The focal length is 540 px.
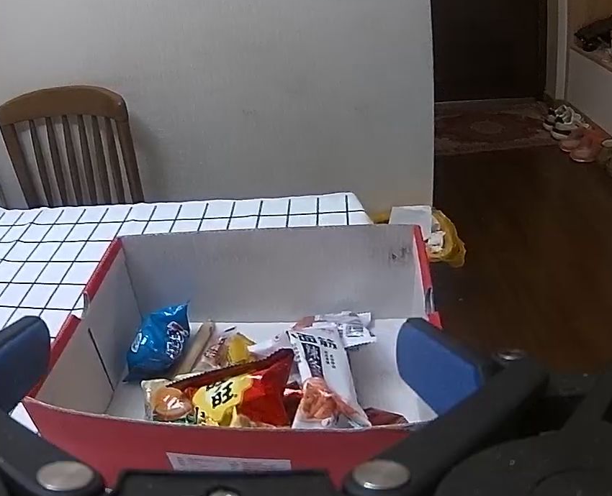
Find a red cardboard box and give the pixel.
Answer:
(207,444)

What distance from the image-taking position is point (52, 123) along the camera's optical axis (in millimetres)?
1357

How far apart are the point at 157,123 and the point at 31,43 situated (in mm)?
425

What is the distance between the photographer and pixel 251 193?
1.52 m

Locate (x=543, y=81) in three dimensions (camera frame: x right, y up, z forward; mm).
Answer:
(1477, 962, 2927)

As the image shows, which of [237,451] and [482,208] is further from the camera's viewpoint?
[482,208]

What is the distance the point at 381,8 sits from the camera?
124.3cm

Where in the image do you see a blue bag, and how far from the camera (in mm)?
(158, 341), 459 mm

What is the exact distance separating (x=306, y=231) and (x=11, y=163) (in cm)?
131.8

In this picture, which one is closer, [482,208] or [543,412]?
[543,412]

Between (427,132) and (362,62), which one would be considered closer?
(362,62)

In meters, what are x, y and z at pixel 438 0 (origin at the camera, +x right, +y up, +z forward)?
(0.765, 1.323, 2.653)

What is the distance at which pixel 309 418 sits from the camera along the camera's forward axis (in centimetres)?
33.6

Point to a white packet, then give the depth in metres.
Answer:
[320, 372], 0.362 metres

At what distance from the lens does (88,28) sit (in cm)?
123.2

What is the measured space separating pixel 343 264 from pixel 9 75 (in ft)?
4.16

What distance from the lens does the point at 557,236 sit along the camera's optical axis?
190.8cm

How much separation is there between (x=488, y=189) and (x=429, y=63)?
3.435 ft

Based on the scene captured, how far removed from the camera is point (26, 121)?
1339 millimetres

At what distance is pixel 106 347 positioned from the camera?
455 mm
